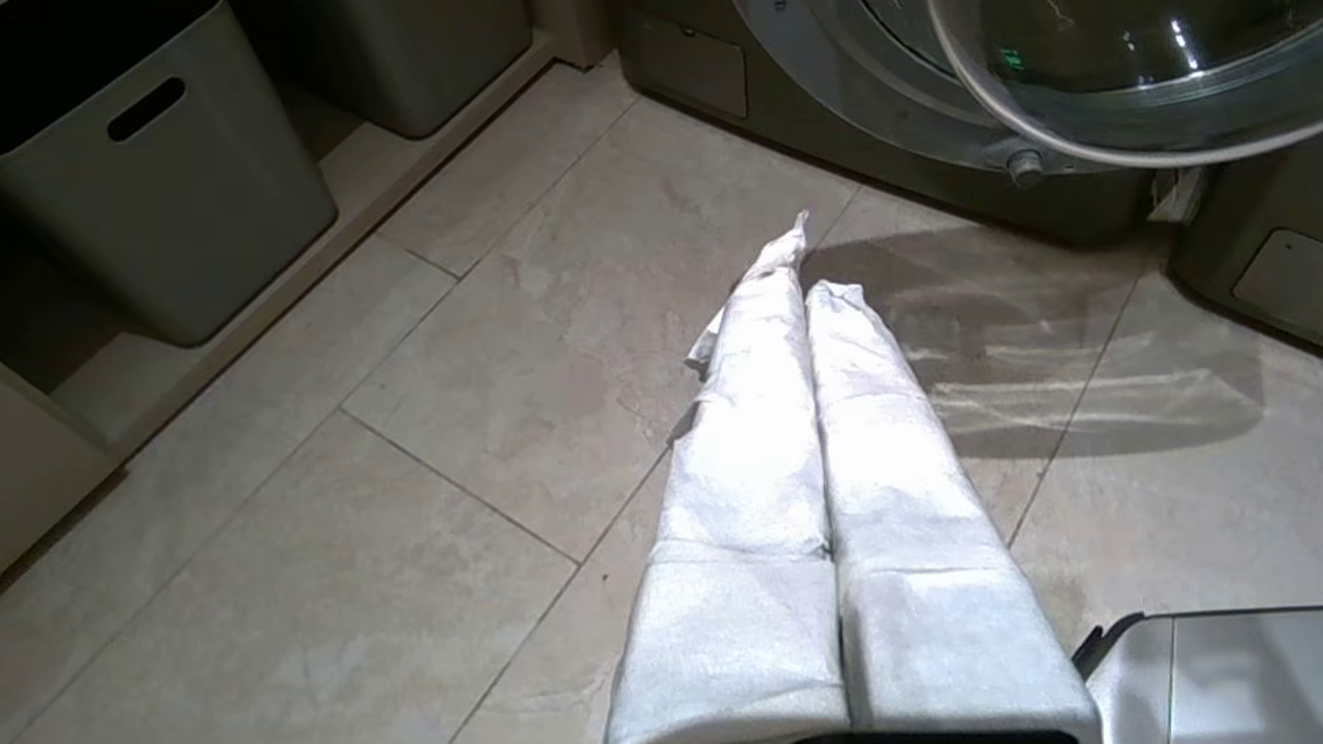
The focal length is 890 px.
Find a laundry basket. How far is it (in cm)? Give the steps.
Location: (200, 173)
Edge pixels: (37, 226), (240, 29)
Size in the image = √((240 - 37)² + (226 - 29)²) = 283 px
True size ≈ 24.1 cm
Depth = focal length × true size / size in the image = 890 × 24.1 / 283 = 75.8 cm
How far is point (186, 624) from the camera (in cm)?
81.4
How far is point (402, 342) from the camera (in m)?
0.97
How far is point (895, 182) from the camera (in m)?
1.04
